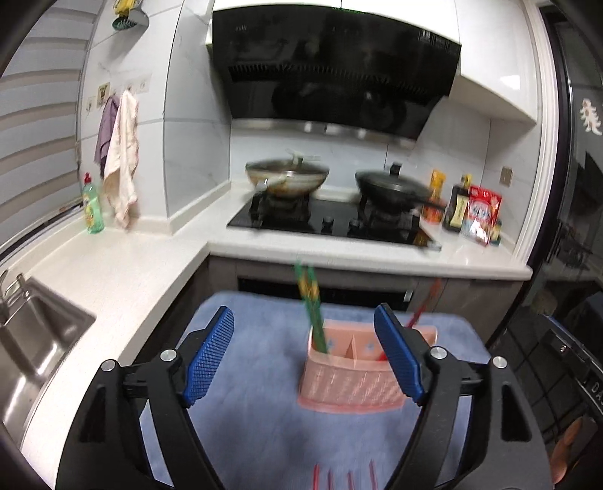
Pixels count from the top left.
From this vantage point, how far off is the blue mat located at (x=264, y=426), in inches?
10.4 inches
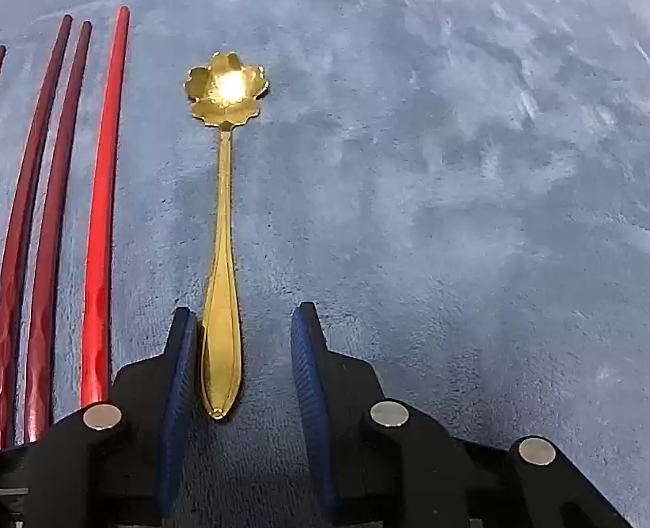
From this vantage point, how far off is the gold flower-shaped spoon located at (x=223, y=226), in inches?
5.5 inches
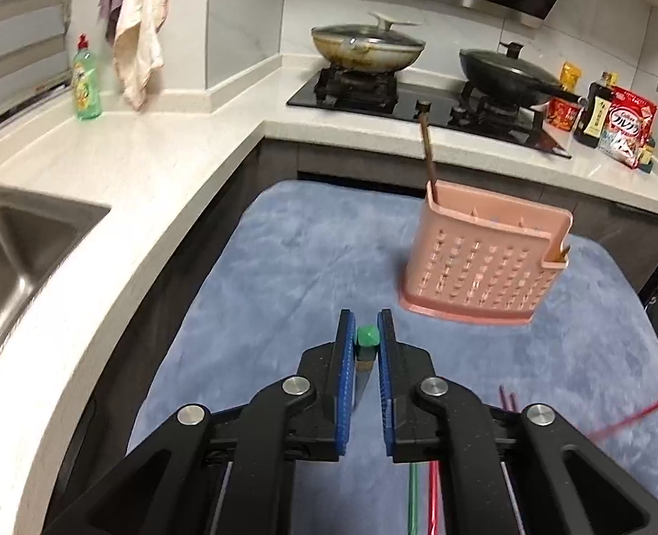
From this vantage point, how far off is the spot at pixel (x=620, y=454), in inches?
9.7 inches
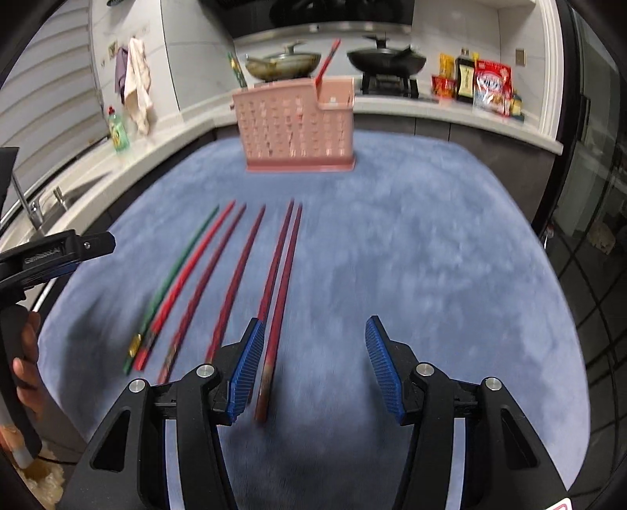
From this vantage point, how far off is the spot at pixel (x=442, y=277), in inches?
7.9 inches
